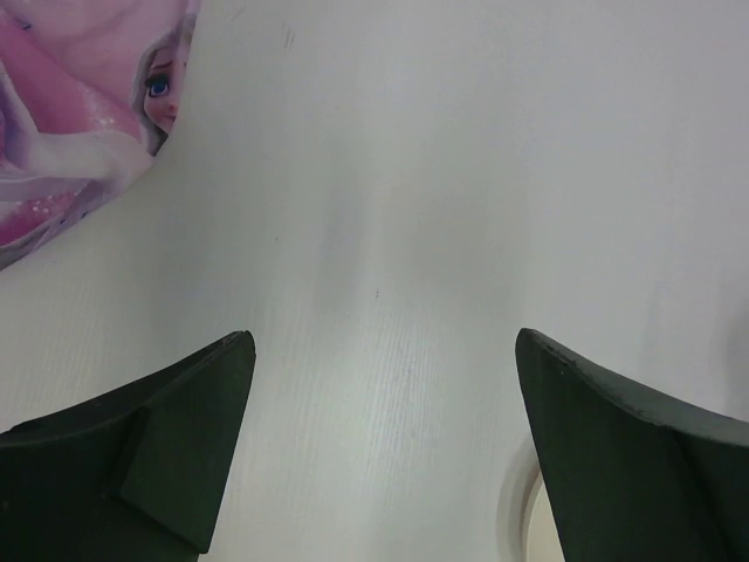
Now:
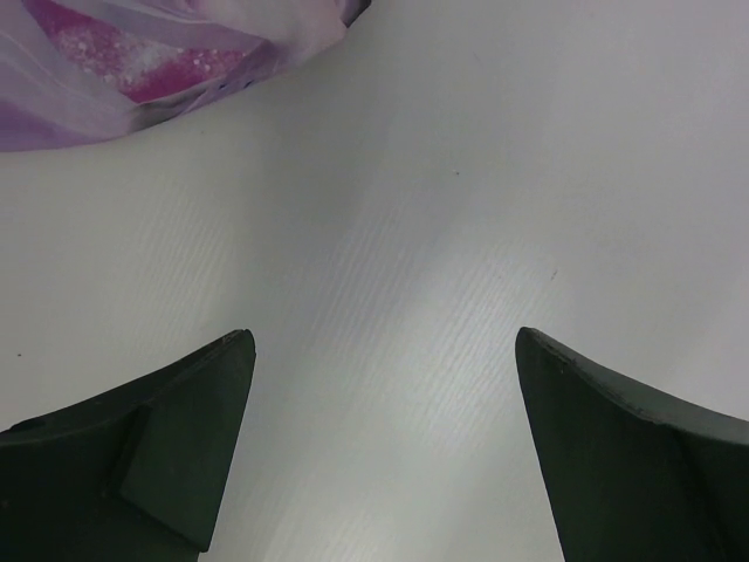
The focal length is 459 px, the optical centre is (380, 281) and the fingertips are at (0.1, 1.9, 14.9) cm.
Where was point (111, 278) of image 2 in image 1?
out of view
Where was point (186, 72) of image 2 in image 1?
[28, 218]
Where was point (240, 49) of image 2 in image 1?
[71, 191]
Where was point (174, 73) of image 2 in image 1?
[18, 221]
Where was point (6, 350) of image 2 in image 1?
out of view
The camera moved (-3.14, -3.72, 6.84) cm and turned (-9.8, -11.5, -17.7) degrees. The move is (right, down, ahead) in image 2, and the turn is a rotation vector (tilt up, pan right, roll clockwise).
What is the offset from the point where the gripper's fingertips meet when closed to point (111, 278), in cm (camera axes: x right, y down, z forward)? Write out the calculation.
In image 1: out of view, so can't triangulate
Estimated depth ≈ 25.0 cm
Right of the camera ≈ -14.8 cm
Down from the camera ≈ -0.2 cm
From the fingertips = (right, down, depth) − fingertips = (-14.8, -0.2, 25.0) − (0.1, 1.9, 14.9) = (-14.9, -2.1, 10.1) cm
Between the fingers? no
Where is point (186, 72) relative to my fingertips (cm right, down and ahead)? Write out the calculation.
In image 1: (28, 218)
Lens distortion: small
With the camera's turn undone = (28, 218) rotated by (9.8, 11.5, 17.7) degrees = (184, 63)
Shift in y = 63 − 72 = -9 px, too small to triangulate
Estimated depth ≈ 22.1 cm
Right of the camera ≈ -9.5 cm
Down from the camera ≈ -10.2 cm
From the fingertips = (right, down, depth) − fingertips = (-9.5, -10.2, 22.1) − (0.1, 1.9, 14.9) = (-9.6, -12.1, 7.2) cm
Between the fingers? no
